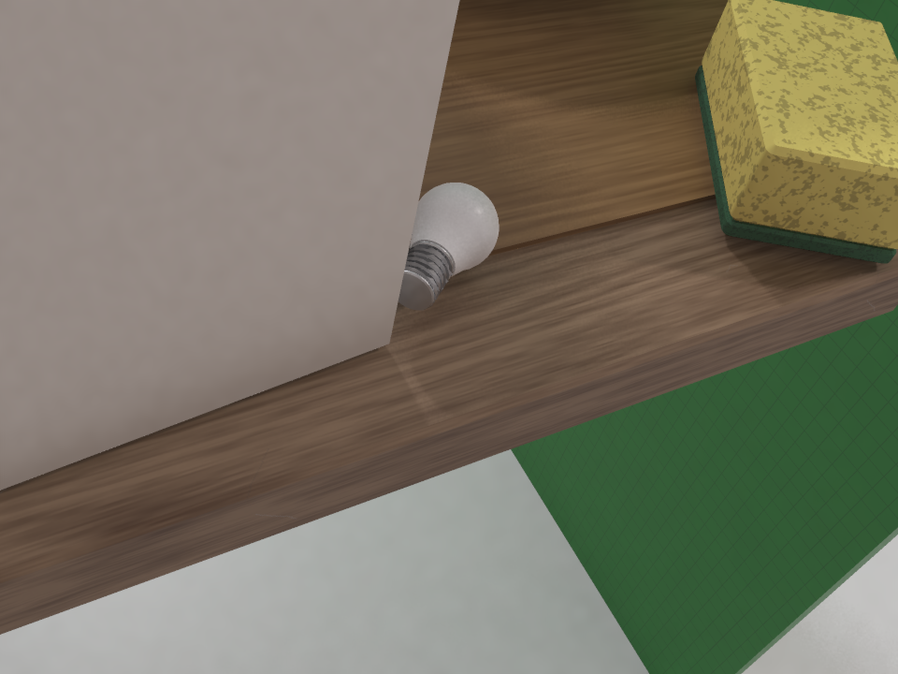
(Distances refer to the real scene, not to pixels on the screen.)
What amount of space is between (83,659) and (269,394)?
834 mm

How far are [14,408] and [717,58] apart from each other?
0.867ft

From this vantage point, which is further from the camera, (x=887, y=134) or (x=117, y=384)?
(x=887, y=134)

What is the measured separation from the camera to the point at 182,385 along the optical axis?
0.220 metres

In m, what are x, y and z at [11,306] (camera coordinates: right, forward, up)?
(-0.080, 0.174, 0.006)

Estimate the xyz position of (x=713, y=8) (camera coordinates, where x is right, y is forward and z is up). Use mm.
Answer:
(112, 405, 139)

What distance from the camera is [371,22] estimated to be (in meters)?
0.172

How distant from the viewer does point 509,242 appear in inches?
11.47

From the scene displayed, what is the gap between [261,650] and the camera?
0.988 metres

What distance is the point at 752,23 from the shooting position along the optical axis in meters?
0.328

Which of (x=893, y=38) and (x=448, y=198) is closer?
(x=448, y=198)

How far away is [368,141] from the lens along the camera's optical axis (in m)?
0.194

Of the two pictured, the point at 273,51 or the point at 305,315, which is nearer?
the point at 273,51

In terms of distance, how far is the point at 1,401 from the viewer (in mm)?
191

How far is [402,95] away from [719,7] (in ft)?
0.875

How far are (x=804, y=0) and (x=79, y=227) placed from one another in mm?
596

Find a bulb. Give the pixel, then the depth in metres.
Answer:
(446, 241), 0.258 metres

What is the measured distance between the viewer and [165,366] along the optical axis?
0.212 m
